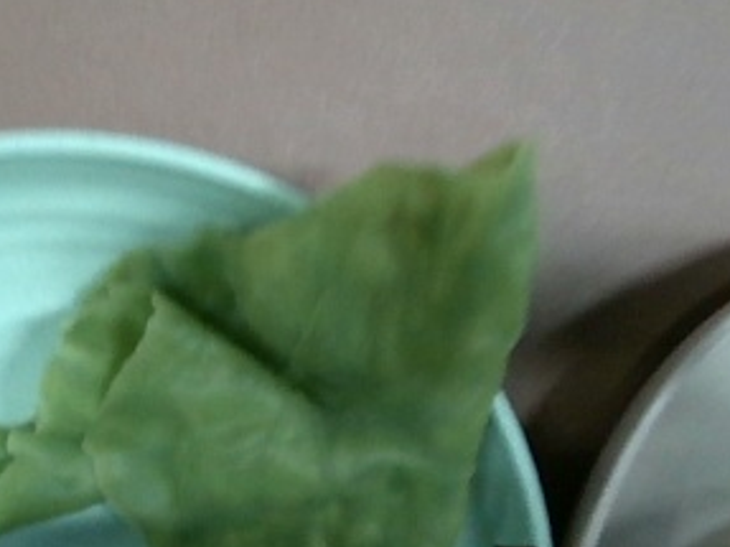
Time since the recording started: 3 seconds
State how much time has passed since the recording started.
3 seconds have passed since the recording started.
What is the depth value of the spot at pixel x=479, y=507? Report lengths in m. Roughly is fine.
0.21 m
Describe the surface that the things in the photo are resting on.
A plain, grayish-brown surface
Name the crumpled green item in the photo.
A leafy green, like lettuce
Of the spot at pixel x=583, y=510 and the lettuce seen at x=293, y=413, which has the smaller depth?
The lettuce seen at x=293, y=413
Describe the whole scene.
A large green leaf sits in a mint green dish and sticks out past its rim. Part of a pale gray round dish shows at the right edge, casting a dark shadow on the plain grayish-brown surface. The picture is somewhat blurry.
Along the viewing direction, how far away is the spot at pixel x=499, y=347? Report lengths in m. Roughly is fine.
0.17 m
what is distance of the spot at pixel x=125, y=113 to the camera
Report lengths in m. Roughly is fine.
0.19 m
